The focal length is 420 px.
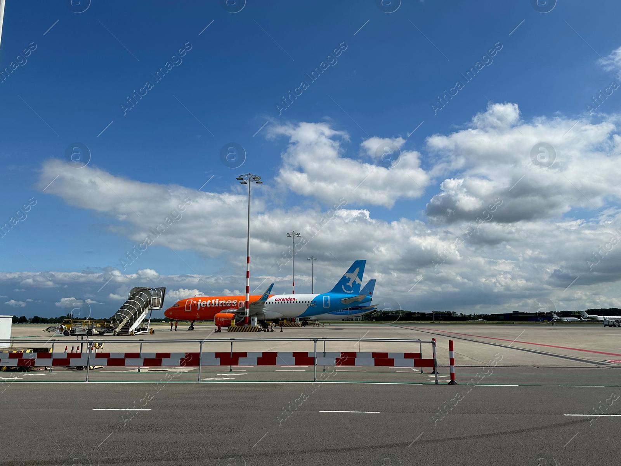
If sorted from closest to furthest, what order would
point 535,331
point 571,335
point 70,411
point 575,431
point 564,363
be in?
point 575,431
point 70,411
point 564,363
point 571,335
point 535,331

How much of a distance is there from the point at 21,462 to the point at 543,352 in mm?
23830

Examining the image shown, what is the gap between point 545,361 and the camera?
18328mm

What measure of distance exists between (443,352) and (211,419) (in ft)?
54.3

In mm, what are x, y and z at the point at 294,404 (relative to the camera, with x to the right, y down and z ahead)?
(-375, 3886, 9484)

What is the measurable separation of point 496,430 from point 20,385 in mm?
12987

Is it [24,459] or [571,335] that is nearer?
[24,459]

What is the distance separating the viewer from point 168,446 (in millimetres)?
6426

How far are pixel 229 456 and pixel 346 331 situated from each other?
151 feet

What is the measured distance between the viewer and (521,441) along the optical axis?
21.6 feet

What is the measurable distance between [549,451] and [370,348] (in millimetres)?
18082

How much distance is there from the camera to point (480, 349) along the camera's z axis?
24250 millimetres

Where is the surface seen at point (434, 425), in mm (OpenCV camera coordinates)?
(2256, 3494, 7566)

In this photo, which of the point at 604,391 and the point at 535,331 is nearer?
the point at 604,391

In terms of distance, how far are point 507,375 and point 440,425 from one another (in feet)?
25.7

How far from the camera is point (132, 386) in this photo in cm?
1200

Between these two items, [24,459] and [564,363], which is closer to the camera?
[24,459]

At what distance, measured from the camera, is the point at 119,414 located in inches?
333

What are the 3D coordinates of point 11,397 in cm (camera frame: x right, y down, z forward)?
(-744, 409, 1037)

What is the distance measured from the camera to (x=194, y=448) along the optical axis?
6.28m

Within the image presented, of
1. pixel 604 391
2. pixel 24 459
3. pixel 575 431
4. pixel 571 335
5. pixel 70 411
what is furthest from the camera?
pixel 571 335

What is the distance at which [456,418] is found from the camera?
812cm

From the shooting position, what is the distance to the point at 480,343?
2941cm
